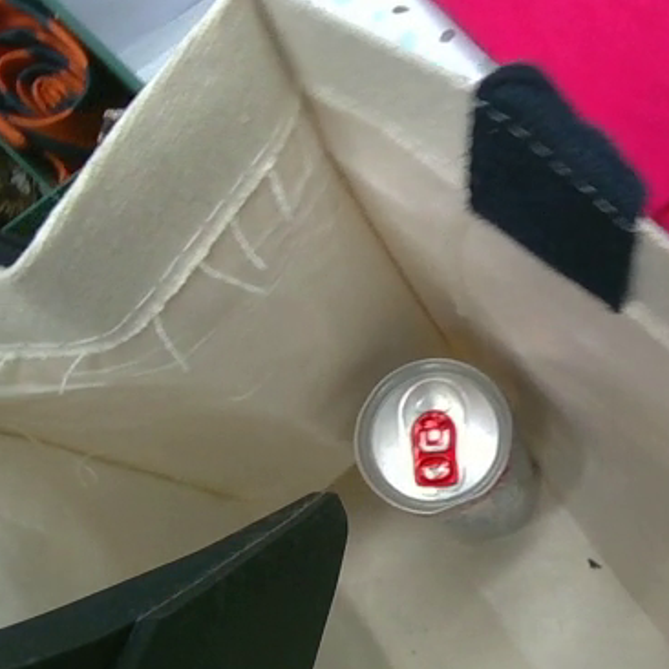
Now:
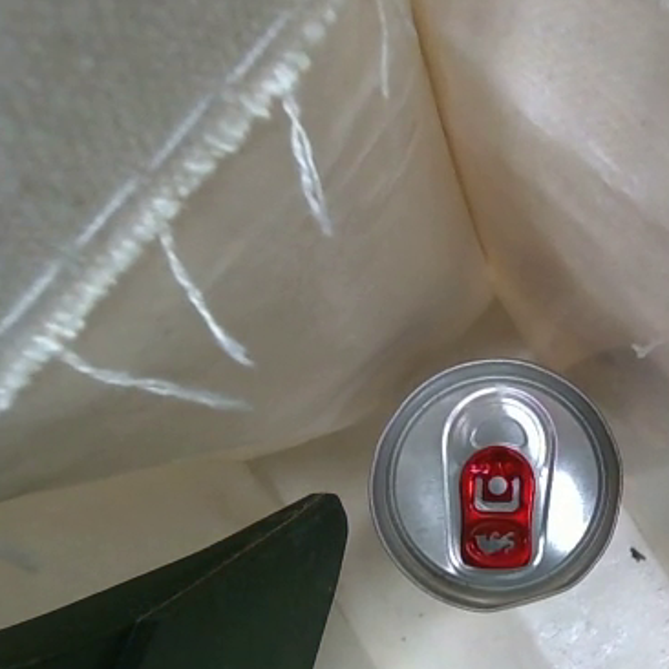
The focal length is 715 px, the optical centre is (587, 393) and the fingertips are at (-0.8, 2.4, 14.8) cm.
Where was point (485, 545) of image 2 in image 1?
[429, 473]
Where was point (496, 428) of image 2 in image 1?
[432, 402]
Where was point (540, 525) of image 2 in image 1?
[464, 459]
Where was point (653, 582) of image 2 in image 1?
[610, 587]
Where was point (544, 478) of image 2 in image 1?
[462, 428]
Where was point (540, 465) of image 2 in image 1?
[459, 420]
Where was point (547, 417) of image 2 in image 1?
[463, 393]
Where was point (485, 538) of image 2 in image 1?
[429, 468]
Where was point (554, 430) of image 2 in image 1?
[467, 399]
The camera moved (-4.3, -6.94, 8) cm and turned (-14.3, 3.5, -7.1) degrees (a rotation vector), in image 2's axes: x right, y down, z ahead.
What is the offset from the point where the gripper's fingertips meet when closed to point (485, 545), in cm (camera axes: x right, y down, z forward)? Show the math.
In image 1: (429, 473)
Lens distortion: small
Corrected for the turn = (429, 473) rotated by (14.3, -3.5, 7.1) degrees = (383, 270)
Shift in y = 270 - 545 = -275 px
Pixels from centre = 270 - 393 = -123 px
Depth = (focal length * move down - pixels from centre * move ahead) / shift = (715 * (-6.94) - (-123) * 8) / (-275) = (-4962.1 - (-984)) / (-275) = -3978.1 / (-275) = 14.5 cm
Right of the camera = (x - centre x) * depth / focal length = (485 - 587) * 14.5 / 715 = -2.1 cm
Down from the camera = (y - centre y) * depth / focal length = (545 - 393) * 14.5 / 715 = 3.1 cm
From the fingertips = (right, down, depth) - fingertips = (-2.1, 3.1, 14.5) - (-0.8, 2.4, 14.8) = (-1.3, 0.7, -0.3) cm
Between the fingers? yes
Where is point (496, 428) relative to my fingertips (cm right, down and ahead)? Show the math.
In image 1: (432, 402)
Lens distortion: small
Corrected for the turn = (432, 402) rotated by (14.3, -3.5, 7.1) degrees = (391, 196)
Shift in y = 196 - 428 = -232 px
Pixels from centre = 196 - 393 = -197 px
Depth = (focal length * move down - pixels from centre * move ahead) / shift = (715 * (-6.94) - (-197) * 8) / (-232) = (-4962.1 - (-1576)) / (-232) = -3386.1 / (-232) = 14.6 cm
Right of the camera = (x - centre x) * depth / focal length = (496 - 587) * 14.6 / 715 = -1.9 cm
Down from the camera = (y - centre y) * depth / focal length = (428 - 393) * 14.6 / 715 = 0.7 cm
From the fingertips = (right, down, depth) - fingertips = (-1.9, 0.7, 14.6) - (-0.8, 2.4, 14.8) = (-1.1, -1.7, -0.2) cm
Between the fingers? maybe
